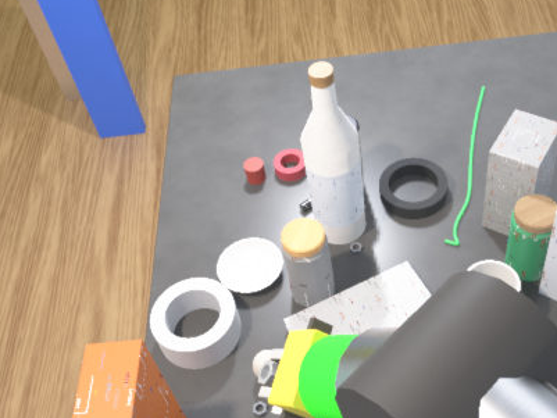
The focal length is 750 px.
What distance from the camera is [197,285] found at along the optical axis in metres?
1.035

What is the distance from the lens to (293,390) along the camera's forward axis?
1.715ft

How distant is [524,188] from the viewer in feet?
3.207

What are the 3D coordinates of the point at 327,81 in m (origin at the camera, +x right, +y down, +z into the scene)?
(0.059, -0.154, 0.895)

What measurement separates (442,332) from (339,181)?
60.3 centimetres

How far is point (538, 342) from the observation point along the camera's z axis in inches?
15.68

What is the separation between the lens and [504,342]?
39.5 cm

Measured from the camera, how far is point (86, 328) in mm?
2100

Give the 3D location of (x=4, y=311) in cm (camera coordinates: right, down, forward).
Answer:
(-77.2, 29.0, 217.8)

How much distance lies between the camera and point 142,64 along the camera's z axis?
2.820 meters

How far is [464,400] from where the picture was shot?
0.380 meters

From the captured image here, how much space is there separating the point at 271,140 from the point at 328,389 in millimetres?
811

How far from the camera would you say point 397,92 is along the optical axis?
4.250 ft

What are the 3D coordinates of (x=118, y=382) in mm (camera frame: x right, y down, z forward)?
(-163, 177, 780)
